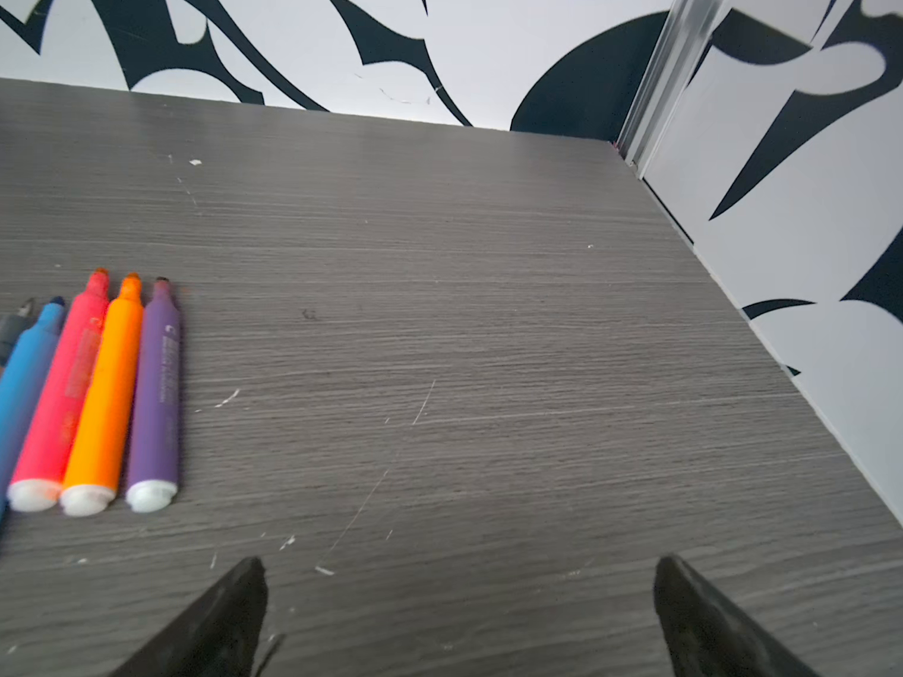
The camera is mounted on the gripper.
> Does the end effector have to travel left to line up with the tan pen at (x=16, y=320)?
yep
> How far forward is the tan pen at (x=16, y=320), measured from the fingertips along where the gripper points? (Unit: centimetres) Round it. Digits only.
11
